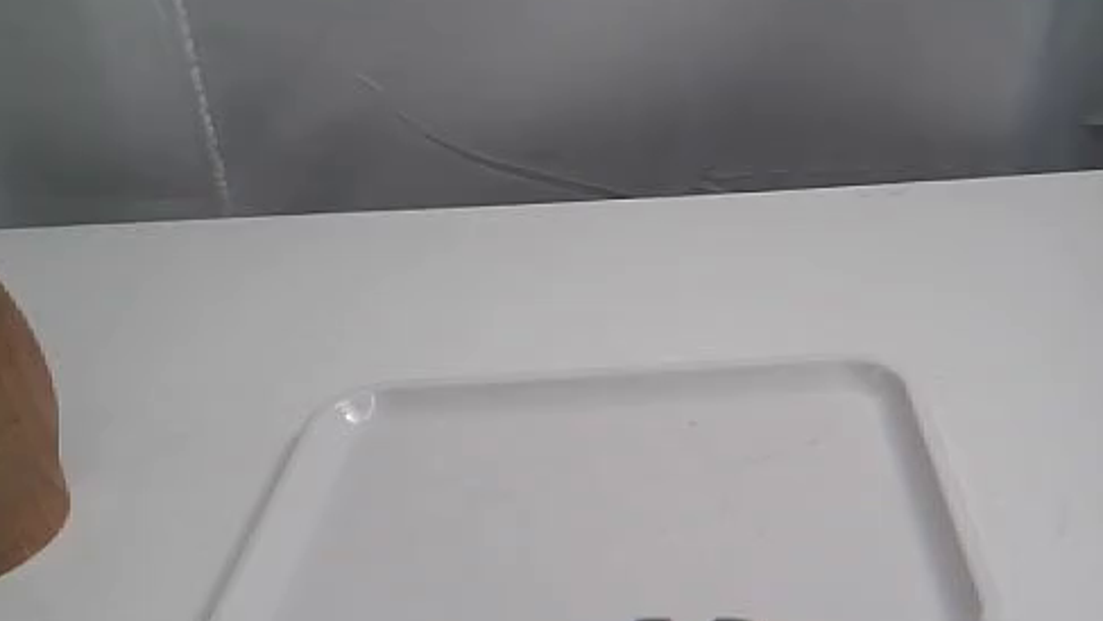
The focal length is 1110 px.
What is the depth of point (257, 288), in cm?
62.4
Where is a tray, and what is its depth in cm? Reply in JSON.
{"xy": [614, 517], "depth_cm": 43.5}
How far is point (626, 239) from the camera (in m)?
0.658
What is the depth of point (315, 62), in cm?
75.8
